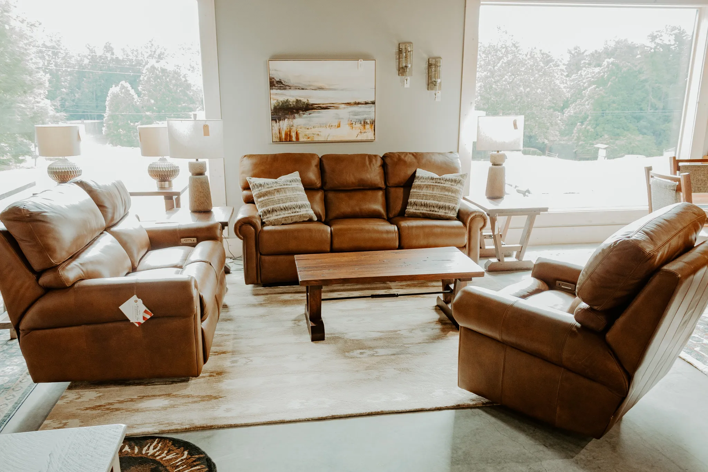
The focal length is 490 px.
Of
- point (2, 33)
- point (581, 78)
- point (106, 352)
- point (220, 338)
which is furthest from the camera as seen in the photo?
point (581, 78)

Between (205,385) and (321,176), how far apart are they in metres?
2.38

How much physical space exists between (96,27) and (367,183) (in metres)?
2.72

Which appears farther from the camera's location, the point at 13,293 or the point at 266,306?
the point at 266,306

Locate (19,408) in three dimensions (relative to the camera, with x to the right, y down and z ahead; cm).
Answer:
(-161, 83, 237)

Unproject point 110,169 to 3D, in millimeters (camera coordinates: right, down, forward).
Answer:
(-2287, -623, 4621)

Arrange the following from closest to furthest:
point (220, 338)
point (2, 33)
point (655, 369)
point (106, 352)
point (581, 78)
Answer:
point (655, 369)
point (106, 352)
point (220, 338)
point (2, 33)
point (581, 78)

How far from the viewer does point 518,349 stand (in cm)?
211

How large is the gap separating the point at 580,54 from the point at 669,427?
13.3 feet

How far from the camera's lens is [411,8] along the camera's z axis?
15.1 ft

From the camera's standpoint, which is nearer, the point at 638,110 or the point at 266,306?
the point at 266,306

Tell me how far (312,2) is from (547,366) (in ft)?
12.4

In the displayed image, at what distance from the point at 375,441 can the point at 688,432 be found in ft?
4.51

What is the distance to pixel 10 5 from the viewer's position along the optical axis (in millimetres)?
3930

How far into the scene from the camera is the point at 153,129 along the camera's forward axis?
13.3ft

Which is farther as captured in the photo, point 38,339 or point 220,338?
point 220,338

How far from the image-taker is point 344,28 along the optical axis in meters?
4.57

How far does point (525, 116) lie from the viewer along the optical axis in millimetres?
5102

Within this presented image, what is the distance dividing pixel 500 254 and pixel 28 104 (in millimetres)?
4231

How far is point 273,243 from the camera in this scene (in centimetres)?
385

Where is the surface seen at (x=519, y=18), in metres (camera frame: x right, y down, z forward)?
(1.65, -2.17, 4.91)

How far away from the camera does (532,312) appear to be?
2037 mm

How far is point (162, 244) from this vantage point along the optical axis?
11.5ft
